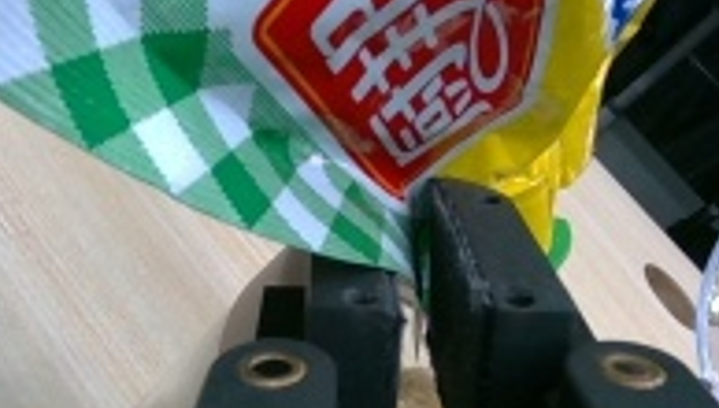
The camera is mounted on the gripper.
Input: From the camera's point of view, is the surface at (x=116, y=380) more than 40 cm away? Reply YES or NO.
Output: NO
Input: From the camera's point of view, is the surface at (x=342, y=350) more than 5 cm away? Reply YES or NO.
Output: YES
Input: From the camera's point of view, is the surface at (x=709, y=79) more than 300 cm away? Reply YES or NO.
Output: NO
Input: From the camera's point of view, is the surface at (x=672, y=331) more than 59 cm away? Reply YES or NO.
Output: NO
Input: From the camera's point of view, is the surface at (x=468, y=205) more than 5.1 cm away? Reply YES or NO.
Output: YES
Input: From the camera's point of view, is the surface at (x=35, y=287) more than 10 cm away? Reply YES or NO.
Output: YES
